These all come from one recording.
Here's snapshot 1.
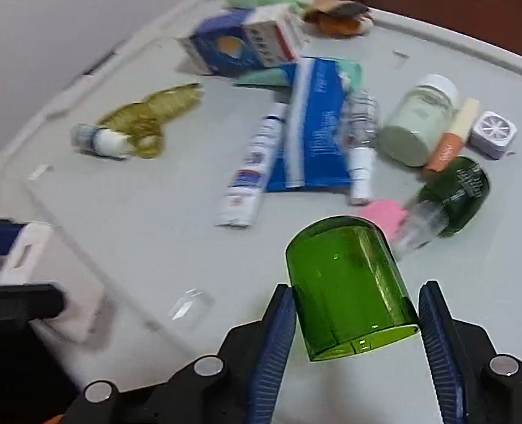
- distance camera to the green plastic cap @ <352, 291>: 108 mm
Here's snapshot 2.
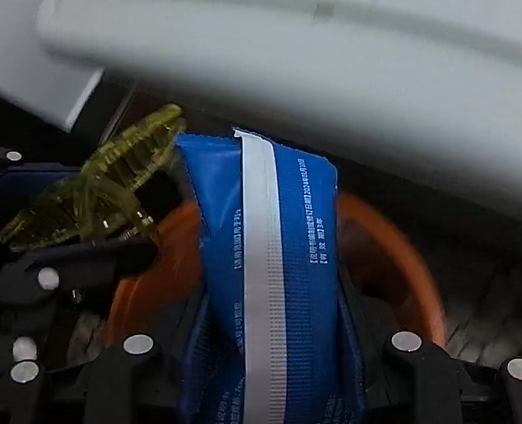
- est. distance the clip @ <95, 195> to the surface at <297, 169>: 86 mm
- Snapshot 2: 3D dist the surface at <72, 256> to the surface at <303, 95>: 122 mm
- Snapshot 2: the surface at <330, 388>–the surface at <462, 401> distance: 33 mm
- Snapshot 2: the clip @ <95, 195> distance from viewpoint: 146 mm
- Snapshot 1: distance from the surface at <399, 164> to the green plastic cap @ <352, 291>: 184 mm
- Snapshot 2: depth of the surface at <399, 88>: 159 mm
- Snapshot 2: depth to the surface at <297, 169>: 109 mm
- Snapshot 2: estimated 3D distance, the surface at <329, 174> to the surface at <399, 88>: 76 mm
